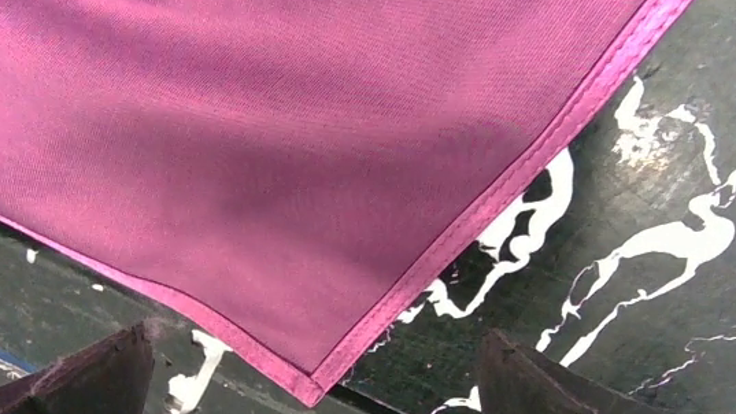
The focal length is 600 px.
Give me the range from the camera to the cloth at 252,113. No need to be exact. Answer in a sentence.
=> The distance between the camera and the cloth at 252,113 comes out to 160 mm.
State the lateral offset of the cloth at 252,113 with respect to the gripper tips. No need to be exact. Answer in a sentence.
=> Measured sideways from the fingers, the position of the cloth at 252,113 is 15 mm to the left.
